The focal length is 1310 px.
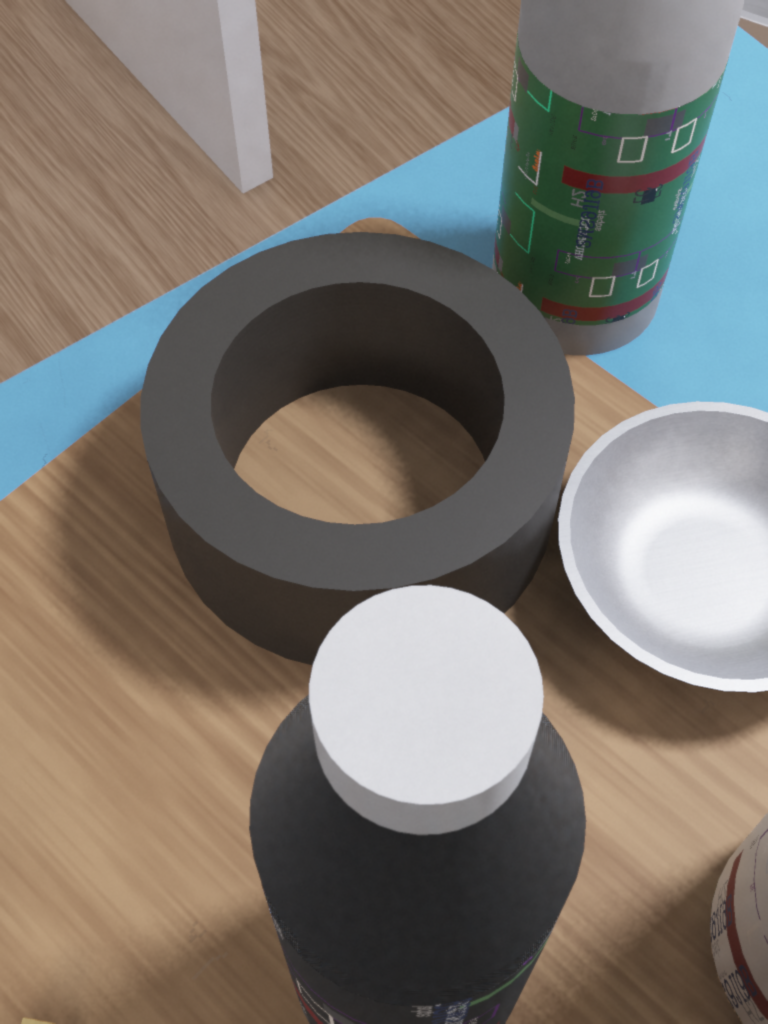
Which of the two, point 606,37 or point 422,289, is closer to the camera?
point 606,37

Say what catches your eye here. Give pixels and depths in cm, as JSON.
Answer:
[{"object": "bottle", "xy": [417, 816], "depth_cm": 16.5}]

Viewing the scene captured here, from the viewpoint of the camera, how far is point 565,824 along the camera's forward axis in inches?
7.90

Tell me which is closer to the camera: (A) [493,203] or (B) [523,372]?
(B) [523,372]

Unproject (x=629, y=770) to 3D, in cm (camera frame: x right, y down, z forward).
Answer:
(6.3, 6.7, 33.7)

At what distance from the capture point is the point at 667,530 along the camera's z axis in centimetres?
36.8

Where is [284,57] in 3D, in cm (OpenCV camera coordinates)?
(-13.9, -63.5, 182.3)

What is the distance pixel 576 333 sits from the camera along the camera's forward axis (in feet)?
1.29

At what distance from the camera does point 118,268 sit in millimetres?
1632

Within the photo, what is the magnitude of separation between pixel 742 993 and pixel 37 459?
0.784 feet

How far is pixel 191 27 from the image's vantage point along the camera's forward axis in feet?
5.04

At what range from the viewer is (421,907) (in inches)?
7.35

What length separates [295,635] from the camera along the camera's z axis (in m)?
0.34

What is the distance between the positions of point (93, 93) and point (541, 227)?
1571 mm

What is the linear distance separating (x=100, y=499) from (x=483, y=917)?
0.22 meters

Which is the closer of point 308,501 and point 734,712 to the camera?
point 734,712

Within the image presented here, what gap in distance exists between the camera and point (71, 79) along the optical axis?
180.1 centimetres
